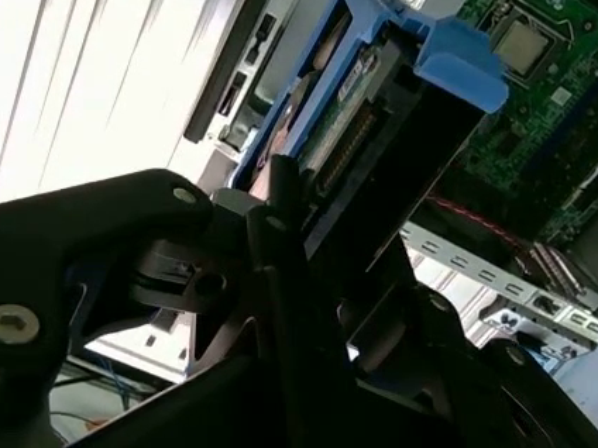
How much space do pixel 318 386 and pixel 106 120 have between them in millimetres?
467

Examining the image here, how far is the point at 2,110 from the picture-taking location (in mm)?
493

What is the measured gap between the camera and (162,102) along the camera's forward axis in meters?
0.487

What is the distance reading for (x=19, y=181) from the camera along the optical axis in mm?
525

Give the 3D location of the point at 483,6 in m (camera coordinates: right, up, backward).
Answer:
(0.138, 0.164, -0.430)

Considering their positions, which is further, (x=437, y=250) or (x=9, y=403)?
(x=437, y=250)

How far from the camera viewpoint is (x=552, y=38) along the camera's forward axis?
1.433 feet

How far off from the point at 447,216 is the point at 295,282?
281 millimetres

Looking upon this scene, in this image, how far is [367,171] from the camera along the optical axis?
5.11 inches

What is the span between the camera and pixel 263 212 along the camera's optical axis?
11.9 centimetres

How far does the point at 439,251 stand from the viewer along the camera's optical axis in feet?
1.156

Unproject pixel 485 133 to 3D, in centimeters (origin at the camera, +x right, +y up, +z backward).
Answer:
(15.7, 7.6, -47.7)

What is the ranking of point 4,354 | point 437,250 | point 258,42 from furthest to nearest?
point 437,250, point 258,42, point 4,354

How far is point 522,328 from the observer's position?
1.420 feet

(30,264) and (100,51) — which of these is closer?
(30,264)

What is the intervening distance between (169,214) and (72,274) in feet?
0.074

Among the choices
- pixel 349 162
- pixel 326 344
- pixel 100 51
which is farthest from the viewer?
pixel 100 51

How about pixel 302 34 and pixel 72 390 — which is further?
pixel 72 390

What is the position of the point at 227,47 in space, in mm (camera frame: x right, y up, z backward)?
(-38, 93, -297)

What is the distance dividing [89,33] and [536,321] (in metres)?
0.424

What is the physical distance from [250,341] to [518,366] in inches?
2.31

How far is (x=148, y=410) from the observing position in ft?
0.229

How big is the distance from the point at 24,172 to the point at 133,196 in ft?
1.571
